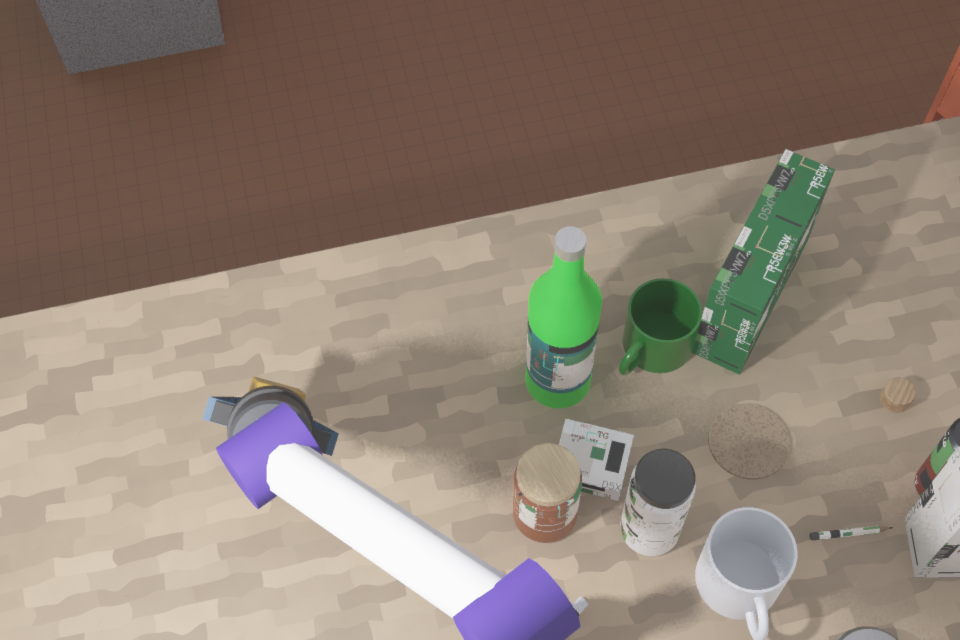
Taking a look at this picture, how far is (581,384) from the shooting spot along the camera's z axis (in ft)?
4.79

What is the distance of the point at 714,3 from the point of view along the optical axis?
2.99 m

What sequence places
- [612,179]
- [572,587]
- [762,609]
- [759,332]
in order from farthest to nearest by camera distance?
1. [612,179]
2. [759,332]
3. [572,587]
4. [762,609]

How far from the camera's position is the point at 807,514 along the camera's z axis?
143.2cm

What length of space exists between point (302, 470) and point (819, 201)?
0.75 metres

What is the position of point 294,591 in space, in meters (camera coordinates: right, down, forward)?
(-0.199, 0.291, 1.397)

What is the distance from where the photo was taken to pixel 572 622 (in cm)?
86.4

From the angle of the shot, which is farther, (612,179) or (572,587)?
(612,179)

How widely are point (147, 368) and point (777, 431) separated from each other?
0.73 m

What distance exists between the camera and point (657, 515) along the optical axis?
1299 millimetres

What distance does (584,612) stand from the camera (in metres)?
1.38

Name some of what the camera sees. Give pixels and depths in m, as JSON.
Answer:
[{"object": "mug", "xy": [747, 564], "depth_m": 1.401}, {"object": "bottle", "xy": [563, 326], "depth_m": 1.331}]

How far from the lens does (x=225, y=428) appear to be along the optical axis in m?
1.49

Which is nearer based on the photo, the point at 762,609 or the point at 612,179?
the point at 762,609

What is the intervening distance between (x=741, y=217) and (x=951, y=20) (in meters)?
1.63

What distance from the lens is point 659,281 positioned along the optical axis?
1491 mm

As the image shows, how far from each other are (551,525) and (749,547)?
0.732 feet

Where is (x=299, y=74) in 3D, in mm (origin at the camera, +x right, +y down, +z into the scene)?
(-402, -547, 2904)
